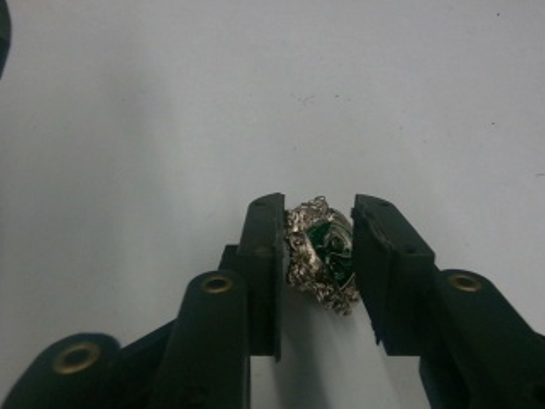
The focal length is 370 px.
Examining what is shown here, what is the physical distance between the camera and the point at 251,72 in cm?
16.3

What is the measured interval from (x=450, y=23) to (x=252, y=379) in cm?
20.5

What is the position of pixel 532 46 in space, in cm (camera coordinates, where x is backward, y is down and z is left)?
(-19.3, -8.5, -14.0)

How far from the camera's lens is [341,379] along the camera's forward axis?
3.92 inches

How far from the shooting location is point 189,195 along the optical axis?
12.8 cm

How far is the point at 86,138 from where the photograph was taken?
0.451ft

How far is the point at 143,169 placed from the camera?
5.20 inches

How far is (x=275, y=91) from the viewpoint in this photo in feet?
0.520

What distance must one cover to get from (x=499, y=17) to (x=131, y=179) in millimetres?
218

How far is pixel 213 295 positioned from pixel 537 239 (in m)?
0.123

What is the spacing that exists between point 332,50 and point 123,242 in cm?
12.9

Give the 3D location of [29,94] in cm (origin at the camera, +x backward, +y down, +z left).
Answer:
(-14.7, -4.3, 9.5)

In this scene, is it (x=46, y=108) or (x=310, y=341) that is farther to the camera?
(x=46, y=108)

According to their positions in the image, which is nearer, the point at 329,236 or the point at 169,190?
the point at 329,236

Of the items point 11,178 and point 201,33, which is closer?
point 11,178

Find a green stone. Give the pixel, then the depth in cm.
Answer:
[338,270], 9.1 cm

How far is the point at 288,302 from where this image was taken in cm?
10.4

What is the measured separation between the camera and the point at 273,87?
6.27 inches
